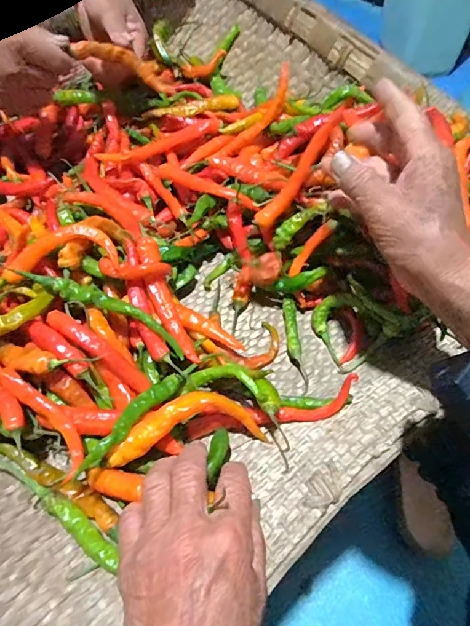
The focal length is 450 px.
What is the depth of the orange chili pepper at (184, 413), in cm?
31.9
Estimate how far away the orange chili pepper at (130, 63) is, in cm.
44.7
